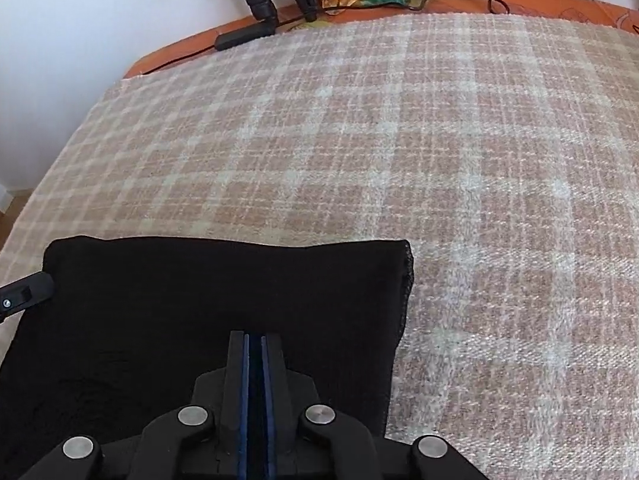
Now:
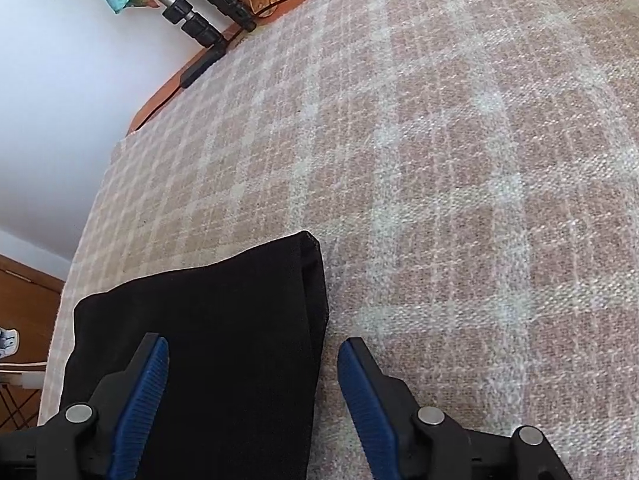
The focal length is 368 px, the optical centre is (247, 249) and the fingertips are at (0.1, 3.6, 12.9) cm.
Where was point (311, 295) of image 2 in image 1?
[401, 306]
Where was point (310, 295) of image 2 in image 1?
[401, 305]
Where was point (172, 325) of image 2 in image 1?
[215, 297]
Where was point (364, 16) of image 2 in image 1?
[451, 62]
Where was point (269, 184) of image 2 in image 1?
[336, 182]
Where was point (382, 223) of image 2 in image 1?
[462, 257]
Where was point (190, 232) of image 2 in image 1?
[223, 202]
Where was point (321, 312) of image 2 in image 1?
[406, 323]
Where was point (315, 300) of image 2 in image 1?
[401, 312]
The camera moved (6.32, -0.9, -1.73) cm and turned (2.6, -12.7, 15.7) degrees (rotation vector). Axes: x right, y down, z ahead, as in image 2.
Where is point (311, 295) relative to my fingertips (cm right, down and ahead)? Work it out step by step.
Match in image 1: (401, 306)
Lens distortion: small
Without the rotation = (401, 306) rotated by (-2.6, 12.7, -15.7) degrees = (523, 270)
Disparity in x = 523 - 311 = 212 px
Pixels from centre = 523 - 247 = 276 px
Depth = (focal length · move right - pixels from centre · move ahead) / disparity = (368 · 6.32 - 276 · (-1.73)) / 212 = (2325.76 - (-477.48)) / 212 = 2803.24 / 212 = 13.2 cm
Right of the camera = (x - centre x) · depth / focal length = (311 - 247) · 13.2 / 368 = 2.3 cm
Down from the camera = (y - centre y) · depth / focal length = (295 - 249) · 13.2 / 368 = 1.6 cm
Offset = (right, down, depth) - fingertips = (2.3, 1.6, 13.2) - (0.1, 3.6, 12.9) = (2.2, -2.0, 0.3) cm
Between the fingers? maybe
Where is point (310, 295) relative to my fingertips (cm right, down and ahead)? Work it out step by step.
Match in image 1: (401, 305)
Lens distortion: small
Without the rotation = (401, 305) rotated by (-2.6, 12.7, -15.7) degrees = (523, 269)
Disparity in x = 523 - 310 = 213 px
Pixels from centre = 523 - 247 = 276 px
Depth = (focal length · move right - pixels from centre · move ahead) / disparity = (368 · 6.32 - 276 · (-1.73)) / 213 = (2325.76 - (-477.48)) / 213 = 2803.24 / 213 = 13.2 cm
Right of the camera = (x - centre x) · depth / focal length = (310 - 247) · 13.2 / 368 = 2.3 cm
Down from the camera = (y - centre y) · depth / focal length = (295 - 249) · 13.2 / 368 = 1.6 cm
Offset = (right, down, depth) - fingertips = (2.3, 1.6, 13.2) - (0.1, 3.6, 12.9) = (2.2, -2.0, 0.3) cm
Between the fingers? no
